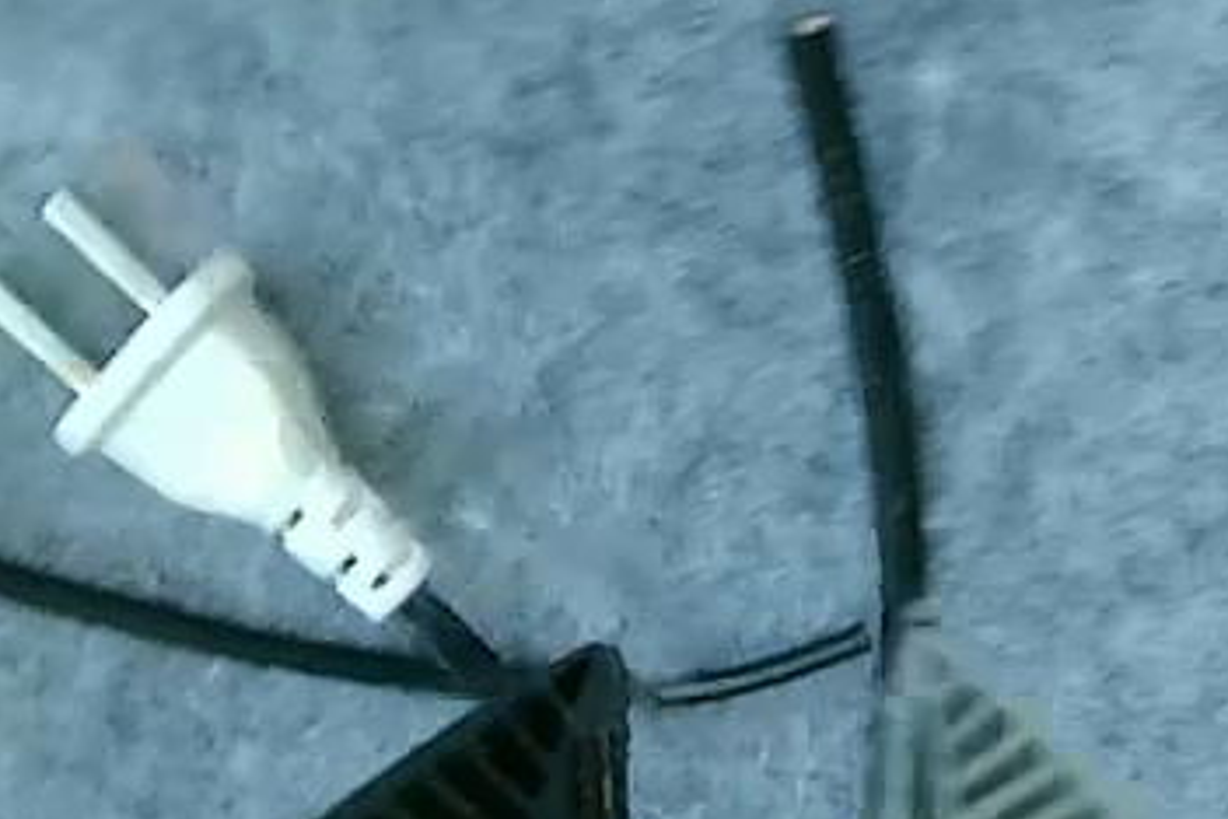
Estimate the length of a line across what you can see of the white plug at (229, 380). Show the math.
Physical size ≈ 2.1 cm
Edge pixels: (167, 495), (264, 316)
Size in pixels = √((264 − 167)² + (495 − 316)²) = 204 px
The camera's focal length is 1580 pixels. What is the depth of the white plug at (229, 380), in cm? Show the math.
Distance = focal length × physical size / size in pixels = 1580 × 2.1 / 204 = 16.3 cm
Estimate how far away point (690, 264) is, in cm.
16.4
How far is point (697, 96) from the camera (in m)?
0.157
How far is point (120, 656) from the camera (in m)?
0.188
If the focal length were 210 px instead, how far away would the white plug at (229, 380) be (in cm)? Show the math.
Distance = focal length × physical size / size in pixels = 210 × 2.1 / 204 = 2.2 cm
